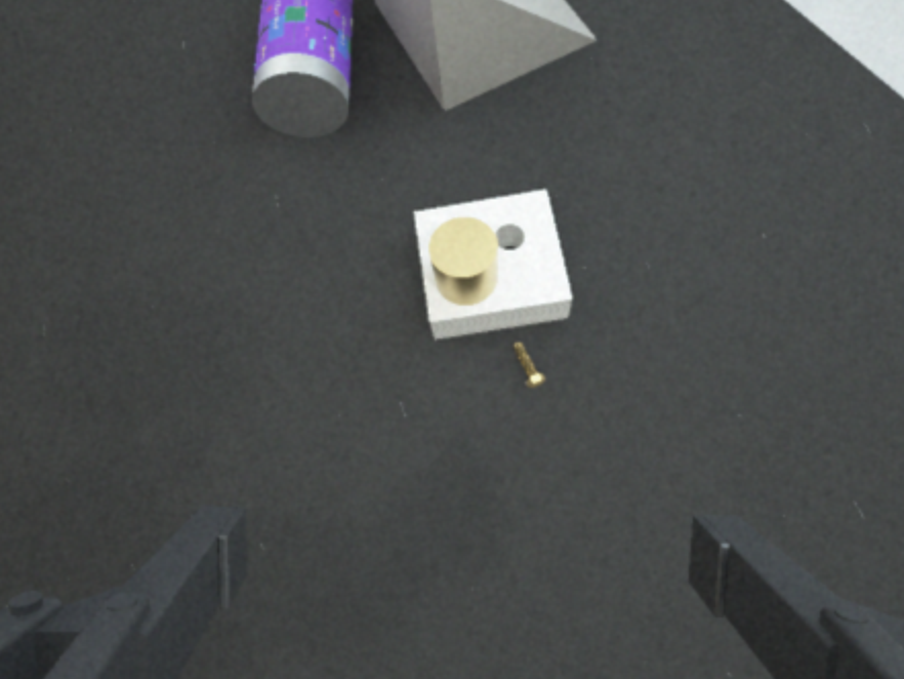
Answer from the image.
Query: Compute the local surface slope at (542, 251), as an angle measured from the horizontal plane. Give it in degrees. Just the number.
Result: 0
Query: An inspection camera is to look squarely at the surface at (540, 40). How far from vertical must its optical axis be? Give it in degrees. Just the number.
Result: 90
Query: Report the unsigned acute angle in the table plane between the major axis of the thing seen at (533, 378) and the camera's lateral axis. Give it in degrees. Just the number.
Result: 66
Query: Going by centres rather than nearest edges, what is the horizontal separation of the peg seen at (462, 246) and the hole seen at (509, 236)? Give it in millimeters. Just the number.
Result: 36
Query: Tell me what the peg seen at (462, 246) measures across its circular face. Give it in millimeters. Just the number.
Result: 37
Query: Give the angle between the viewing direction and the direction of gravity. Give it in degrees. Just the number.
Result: 22
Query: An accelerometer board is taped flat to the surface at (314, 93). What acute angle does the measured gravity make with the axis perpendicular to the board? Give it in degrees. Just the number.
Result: 90
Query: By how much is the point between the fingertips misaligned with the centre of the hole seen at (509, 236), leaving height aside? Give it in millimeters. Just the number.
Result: 187
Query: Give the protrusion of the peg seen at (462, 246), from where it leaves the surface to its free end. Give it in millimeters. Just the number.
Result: 37
